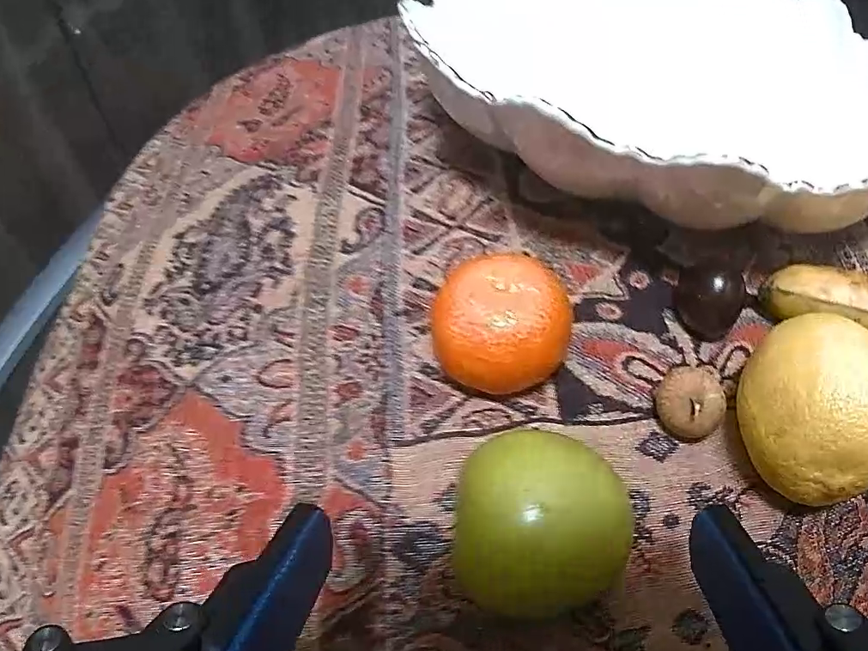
- From the camera's viewpoint, would 'go left of the yellow citrus seen at (822, 408)' be a good hint for finding the small lychee seen at (688, 404)?
- yes
- Moving straight from the camera at a steady speed, which of the green apple seen at (543, 525) or the banana seen at (862, 307) would be reached later?
- the banana
- If the photo were rotated a quarter turn counterclockwise, would the patterned cloth seen at (217, 319) end up nearer the top or bottom?
- bottom
- With x increasing toward the image's left edge, which of the green apple seen at (543, 525) or the banana seen at (862, 307) has the larger x?
- the green apple
- If the banana seen at (862, 307) got shoved away from the green apple seen at (543, 525), would it move to the right from the camera's view?
- yes
